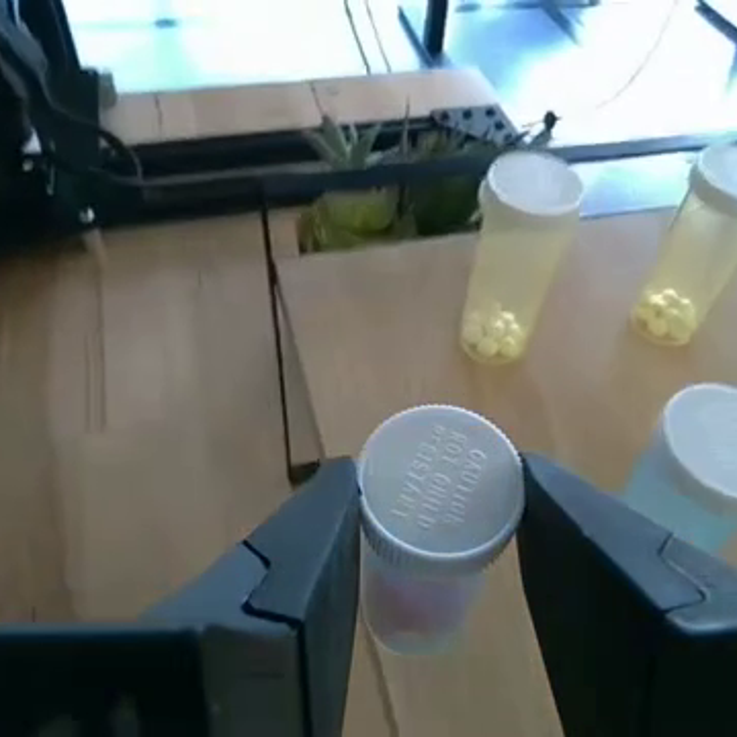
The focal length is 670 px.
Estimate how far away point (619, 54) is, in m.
2.537
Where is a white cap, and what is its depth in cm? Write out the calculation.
Pixel: (441, 461)
Edge pixels: (441, 406), (441, 574)
Span in the image = 574 - 406 = 168 px
Real span ≈ 2.6 cm
Depth = focal length × real span / span in the image = 670 × 2.6 / 168 = 10.4 cm
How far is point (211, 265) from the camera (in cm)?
44.7
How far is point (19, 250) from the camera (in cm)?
44.4
